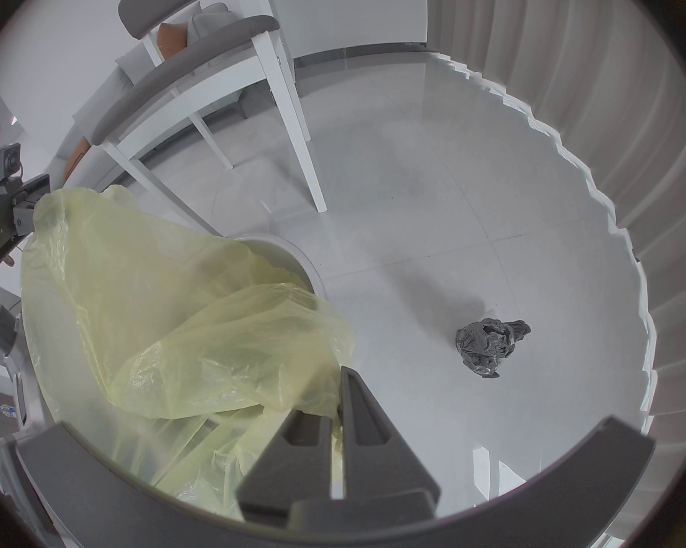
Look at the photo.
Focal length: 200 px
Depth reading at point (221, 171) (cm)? Approximately 69.0 centimetres.
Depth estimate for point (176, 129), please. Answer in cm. 73.2 centimetres or so.
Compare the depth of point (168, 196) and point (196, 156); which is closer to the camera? Point (168, 196) sits closer.
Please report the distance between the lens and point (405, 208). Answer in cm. Maybe 49.9 centimetres.
